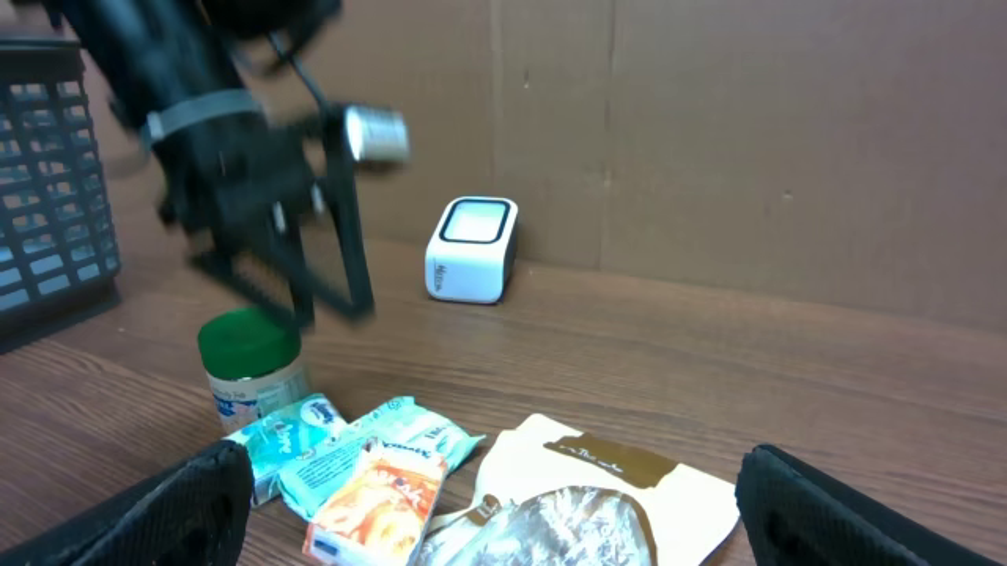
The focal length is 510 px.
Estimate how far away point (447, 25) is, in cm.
61.5
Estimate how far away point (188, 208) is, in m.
0.248
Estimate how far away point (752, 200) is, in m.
0.546
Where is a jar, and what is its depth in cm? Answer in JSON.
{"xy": [249, 348], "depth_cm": 34.2}
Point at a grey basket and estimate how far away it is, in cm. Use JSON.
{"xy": [57, 236], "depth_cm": 50.2}
